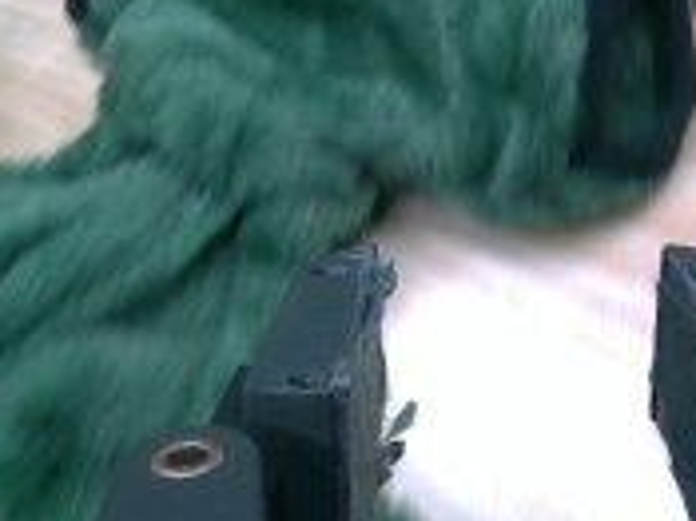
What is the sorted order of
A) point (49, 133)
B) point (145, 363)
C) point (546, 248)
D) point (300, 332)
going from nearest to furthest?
1. point (300, 332)
2. point (145, 363)
3. point (546, 248)
4. point (49, 133)

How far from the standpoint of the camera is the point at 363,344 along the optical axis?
0.082m

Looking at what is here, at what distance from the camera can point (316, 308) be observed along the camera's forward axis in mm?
88

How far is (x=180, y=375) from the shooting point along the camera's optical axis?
0.152 m

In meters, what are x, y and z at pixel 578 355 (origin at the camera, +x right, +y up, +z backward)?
(0.043, -0.018, -0.157)

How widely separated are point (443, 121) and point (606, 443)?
0.070 metres

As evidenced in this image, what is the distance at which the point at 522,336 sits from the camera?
164 mm

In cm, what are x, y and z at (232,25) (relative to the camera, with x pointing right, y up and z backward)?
(-2.5, 5.2, -19.8)

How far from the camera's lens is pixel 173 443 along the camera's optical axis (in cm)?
7.2

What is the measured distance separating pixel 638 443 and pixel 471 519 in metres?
0.032

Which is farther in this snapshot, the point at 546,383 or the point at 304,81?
the point at 304,81

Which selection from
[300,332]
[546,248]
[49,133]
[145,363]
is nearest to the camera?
[300,332]

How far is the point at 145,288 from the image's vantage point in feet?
0.541

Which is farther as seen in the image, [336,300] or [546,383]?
[546,383]

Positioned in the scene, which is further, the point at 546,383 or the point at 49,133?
the point at 49,133

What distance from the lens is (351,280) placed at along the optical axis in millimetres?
94

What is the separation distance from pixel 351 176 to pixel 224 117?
0.029 meters

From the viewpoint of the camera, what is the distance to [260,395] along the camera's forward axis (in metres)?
0.073

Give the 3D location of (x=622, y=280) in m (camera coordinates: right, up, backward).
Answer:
(0.054, -0.004, -0.163)

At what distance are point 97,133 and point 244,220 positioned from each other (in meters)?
0.046

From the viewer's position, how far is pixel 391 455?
6.18 inches

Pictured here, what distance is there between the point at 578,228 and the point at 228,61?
8.2 cm

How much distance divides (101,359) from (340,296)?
0.076 meters
